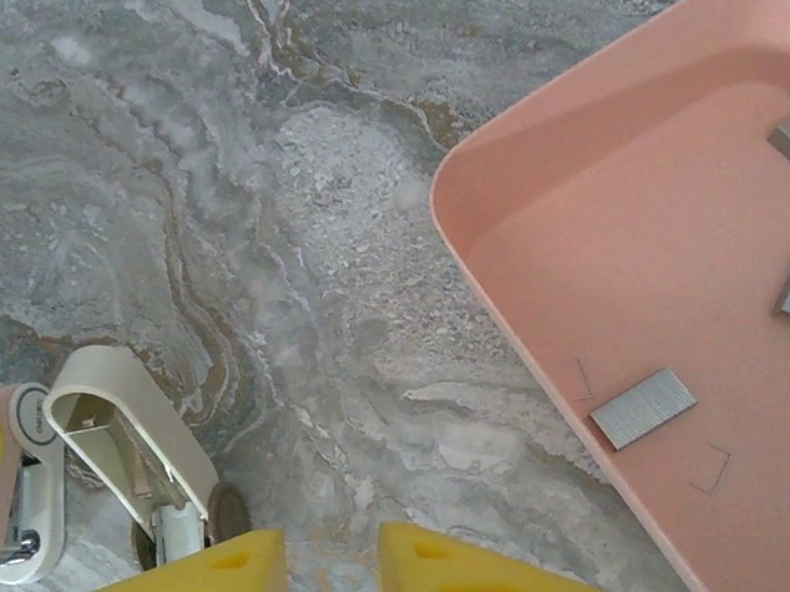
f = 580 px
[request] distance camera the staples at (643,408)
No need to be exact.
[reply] 0.16 metres
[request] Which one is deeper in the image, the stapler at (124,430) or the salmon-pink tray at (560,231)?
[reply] the salmon-pink tray
